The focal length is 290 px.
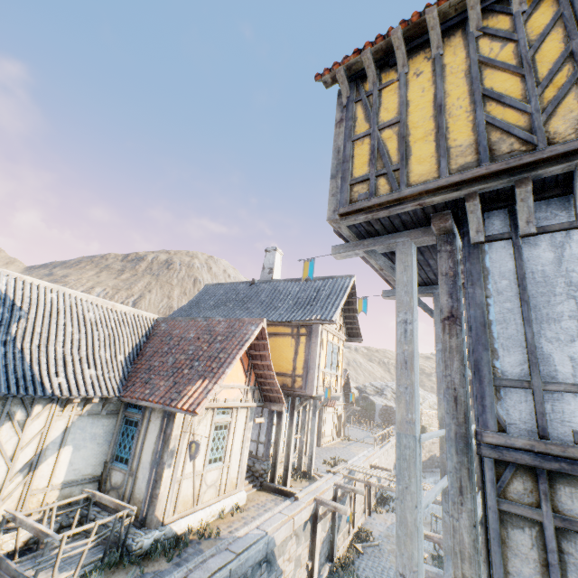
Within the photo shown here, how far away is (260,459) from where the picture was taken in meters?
12.6

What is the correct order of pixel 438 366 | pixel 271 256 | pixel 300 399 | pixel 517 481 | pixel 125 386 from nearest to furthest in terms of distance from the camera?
1. pixel 517 481
2. pixel 438 366
3. pixel 125 386
4. pixel 300 399
5. pixel 271 256

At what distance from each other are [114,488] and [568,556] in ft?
32.3

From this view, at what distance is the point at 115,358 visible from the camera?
31.7ft

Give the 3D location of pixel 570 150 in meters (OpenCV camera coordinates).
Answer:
(2.94, -1.45, 3.02)

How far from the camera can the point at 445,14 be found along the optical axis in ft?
14.4

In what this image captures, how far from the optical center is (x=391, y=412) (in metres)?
39.5

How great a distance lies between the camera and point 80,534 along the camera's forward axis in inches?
284

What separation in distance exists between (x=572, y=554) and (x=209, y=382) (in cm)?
739

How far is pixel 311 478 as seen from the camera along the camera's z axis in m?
14.1

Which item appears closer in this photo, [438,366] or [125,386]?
[438,366]

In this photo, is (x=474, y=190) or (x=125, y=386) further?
(x=125, y=386)

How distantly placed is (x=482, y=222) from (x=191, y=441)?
851 centimetres

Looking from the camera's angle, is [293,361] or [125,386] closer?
[125,386]

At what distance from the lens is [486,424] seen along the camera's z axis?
3191mm

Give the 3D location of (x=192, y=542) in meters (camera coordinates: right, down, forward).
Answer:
(-2.58, 6.79, 7.74)

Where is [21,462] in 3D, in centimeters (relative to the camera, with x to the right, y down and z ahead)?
(-643, 418, 694)

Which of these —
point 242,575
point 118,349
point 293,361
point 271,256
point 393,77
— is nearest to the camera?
point 393,77

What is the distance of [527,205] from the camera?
3439 millimetres

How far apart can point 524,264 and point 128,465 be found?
404 inches

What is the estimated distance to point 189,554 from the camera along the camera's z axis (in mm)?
7191

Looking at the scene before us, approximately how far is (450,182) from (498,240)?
0.96 m

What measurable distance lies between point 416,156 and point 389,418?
1654 inches
